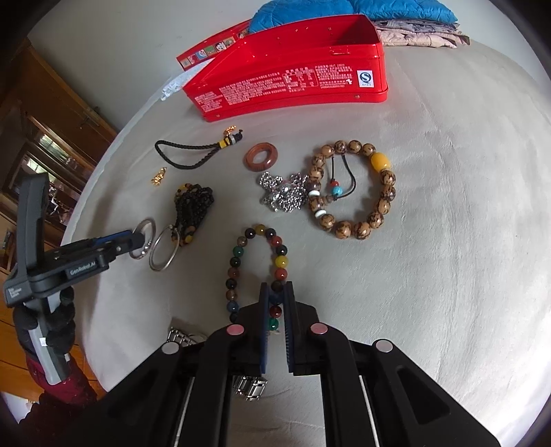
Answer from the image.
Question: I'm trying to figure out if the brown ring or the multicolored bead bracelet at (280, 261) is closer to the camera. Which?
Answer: the multicolored bead bracelet

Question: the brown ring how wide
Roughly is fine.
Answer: approximately 3 centimetres

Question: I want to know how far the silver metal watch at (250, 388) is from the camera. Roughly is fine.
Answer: approximately 10 centimetres

